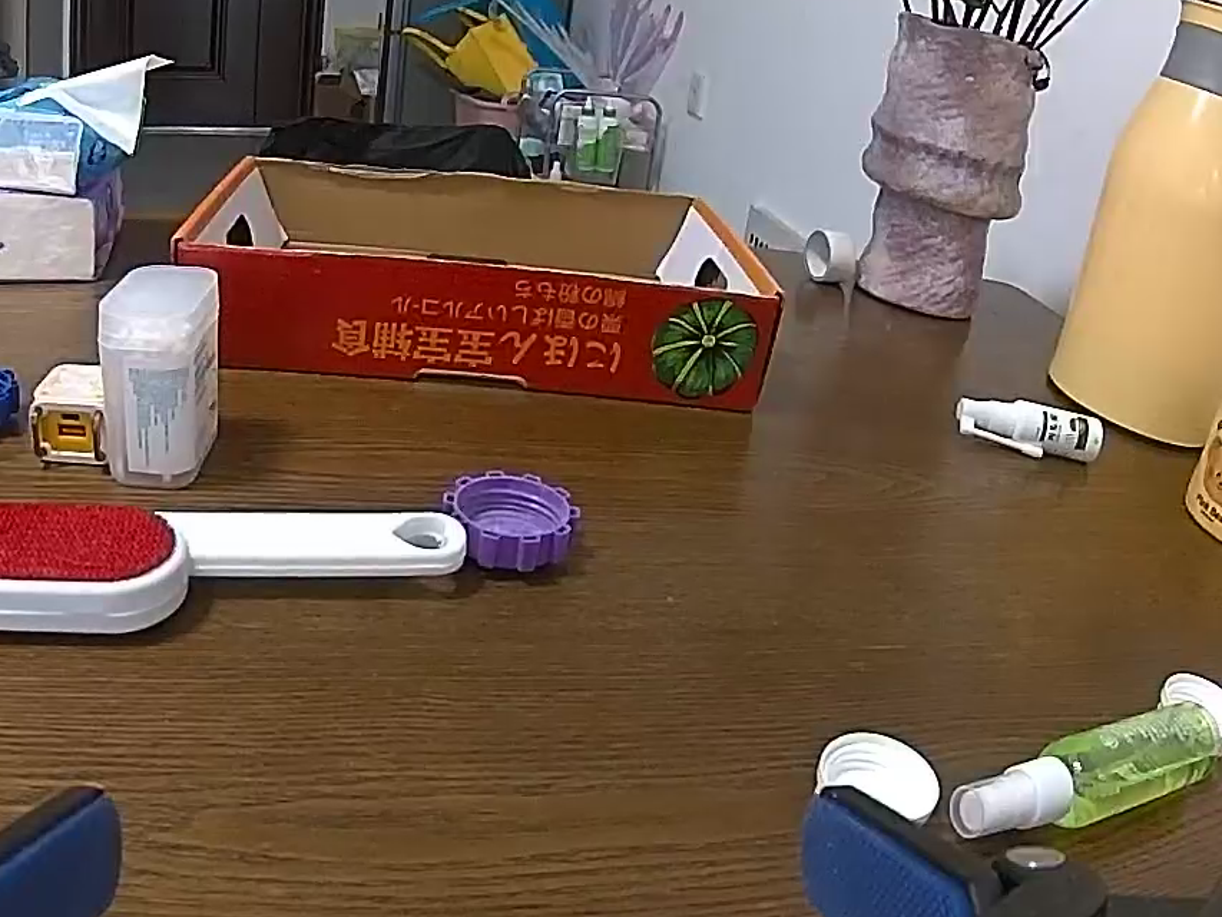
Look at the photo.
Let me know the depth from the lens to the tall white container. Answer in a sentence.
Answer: Its depth is about 429 mm.
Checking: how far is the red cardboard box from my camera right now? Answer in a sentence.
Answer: I'd say 549 mm.
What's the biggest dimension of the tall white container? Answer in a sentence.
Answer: It's 99 mm long.
